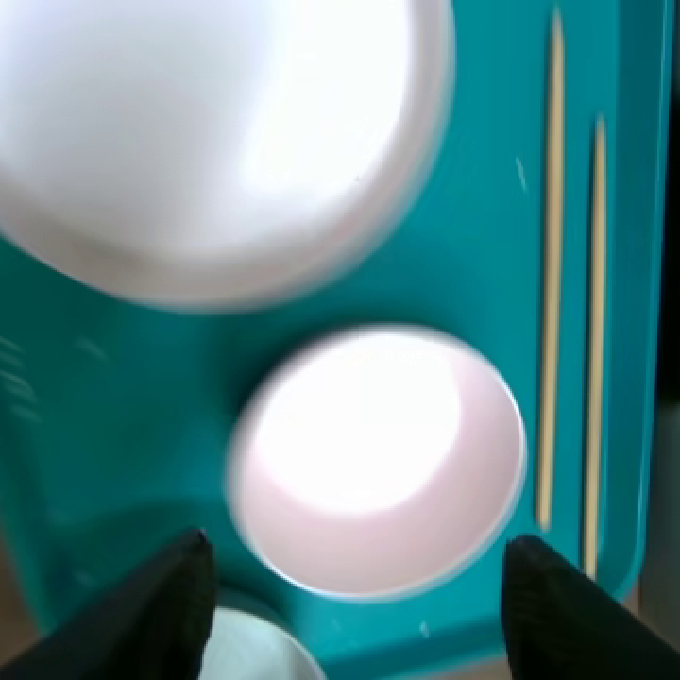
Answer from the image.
The straight-line distance between the gripper tips and the bowl at (378, 459) is 19.3 cm.
